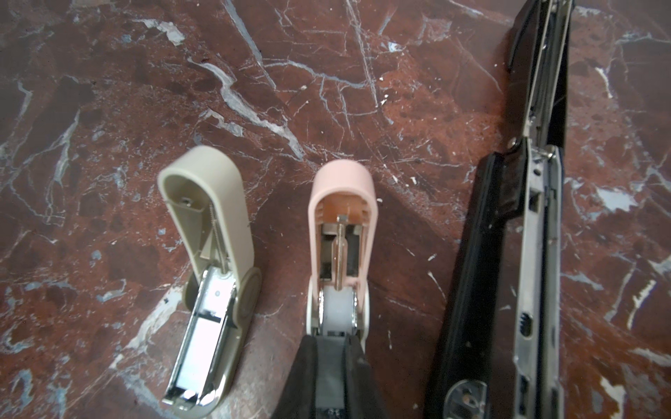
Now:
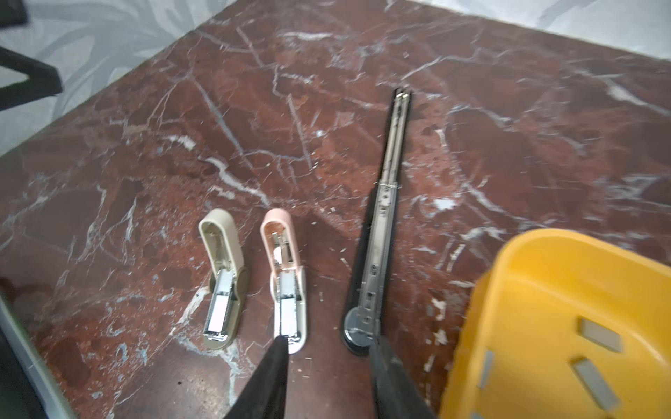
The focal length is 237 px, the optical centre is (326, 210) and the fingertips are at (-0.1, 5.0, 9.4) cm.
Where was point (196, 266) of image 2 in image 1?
[169, 246]
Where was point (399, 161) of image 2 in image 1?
[552, 111]
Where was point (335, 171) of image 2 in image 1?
[419, 115]
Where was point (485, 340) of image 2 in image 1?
out of view
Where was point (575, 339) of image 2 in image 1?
out of view
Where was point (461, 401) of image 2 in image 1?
out of view
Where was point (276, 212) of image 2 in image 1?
[350, 172]
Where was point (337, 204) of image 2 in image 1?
[422, 172]
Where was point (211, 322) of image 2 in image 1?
[185, 367]
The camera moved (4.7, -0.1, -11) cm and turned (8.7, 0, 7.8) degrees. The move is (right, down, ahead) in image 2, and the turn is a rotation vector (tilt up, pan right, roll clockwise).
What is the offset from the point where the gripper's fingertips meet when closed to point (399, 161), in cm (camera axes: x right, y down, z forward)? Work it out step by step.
Match in image 1: (552, 111)
Lens distortion: small
Without the rotation = (552, 111) rotated by (-8.7, 0, -7.8) degrees = (527, 124)
Shift in x = 527 - 399 = 128 px
Pixels from centre = 527 - 326 = 201 px
Depth = (focal length * move right - pixels from centre * move ahead) / shift = (237 * 4.7 - 201 * (-11)) / 128 = (1113.9 - (-2211)) / 128 = 3324.9 / 128 = 26.0 cm
Right of the camera ~ 7.9 cm
Down from the camera ~ -5.0 cm
From the fingertips = (right, down, depth) - fingertips = (7.9, -5.0, 26.0) - (-0.1, 5.0, 9.4) = (8.0, -10.0, 16.6) cm
Would the fingertips close on that exact spot? no
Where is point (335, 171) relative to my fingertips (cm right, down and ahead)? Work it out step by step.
Match in image 1: (419, 115)
Lens distortion: small
Without the rotation = (419, 115) rotated by (-8.7, 0, -7.8) degrees = (404, 144)
Shift in x = 404 - 335 = 69 px
Pixels from centre = 404 - 326 = 78 px
Depth = (focal length * move right - pixels from centre * move ahead) / shift = (237 * 4.7 - 78 * (-11)) / 69 = (1113.9 - (-858)) / 69 = 1971.9 / 69 = 28.6 cm
Right of the camera ~ 1.1 cm
Down from the camera ~ -4.4 cm
From the fingertips = (right, down, depth) - fingertips = (1.1, -4.4, 28.6) - (-0.1, 5.0, 9.4) = (1.2, -9.4, 19.2) cm
Would the fingertips close on that exact spot? no
